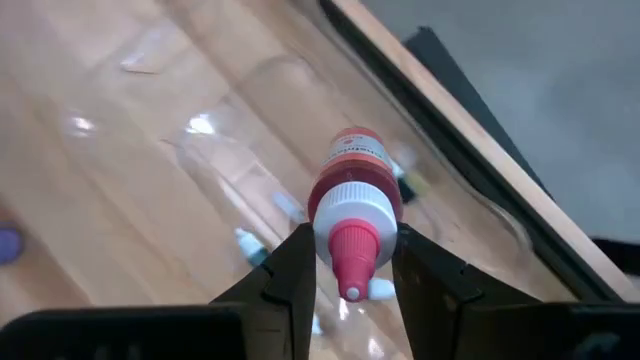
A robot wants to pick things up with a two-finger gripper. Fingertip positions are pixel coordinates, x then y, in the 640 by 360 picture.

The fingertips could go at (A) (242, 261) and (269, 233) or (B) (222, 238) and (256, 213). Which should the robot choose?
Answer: A

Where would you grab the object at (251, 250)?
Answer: [[234, 253], [267, 226]]

